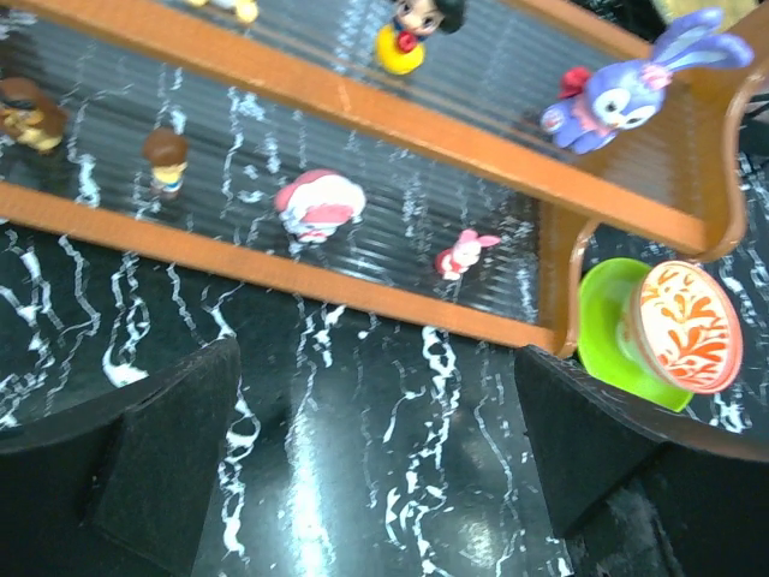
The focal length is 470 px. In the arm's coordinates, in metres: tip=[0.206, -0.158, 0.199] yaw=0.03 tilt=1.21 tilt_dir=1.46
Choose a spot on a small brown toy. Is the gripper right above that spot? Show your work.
Small brown toy: at (164, 149)
Spot straight below the gripper: (282, 402)
Offset right in the image: about -0.090 m
Offset up in the image: about 0.132 m
Image right, in the arm's axes = (cos(yaw), sin(yaw)) = (cos(0.03), sin(0.03)) = (1.000, 0.030)
Image up, in the arm's axes = (-sin(yaw), cos(yaw)) = (-0.030, 1.000)
Move = offset right * image right + offset up * image up = -0.090 * (1.000, 0.030) + 0.132 * (-0.030, 1.000) = (-0.094, 0.129) m
New position = tip + move = (0.206, -0.158) + (-0.094, 0.129) = (0.112, -0.029) m
Length of the move = sqrt((-0.094)^2 + 0.129^2) = 0.160 m
Lined up (within 0.02 m)? 0.160 >= 0.02, so no
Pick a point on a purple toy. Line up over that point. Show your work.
Purple toy: at (604, 102)
Spot straight below the gripper: (282, 402)
Offset right in the image: about 0.112 m
Offset up in the image: about 0.131 m
Image right, in the arm's axes = (cos(yaw), sin(yaw)) = (cos(0.03), sin(0.03)) = (1.000, 0.030)
Image up, in the arm's axes = (-sin(yaw), cos(yaw)) = (-0.030, 1.000)
Move = offset right * image right + offset up * image up = 0.112 * (1.000, 0.030) + 0.131 * (-0.030, 1.000) = (0.108, 0.134) m
New position = tip + move = (0.206, -0.158) + (0.108, 0.134) = (0.314, -0.024) m
Length of the move = sqrt(0.108^2 + 0.134^2) = 0.172 m
Lined up already (within 0.02 m)? 0.172 >= 0.02, so no
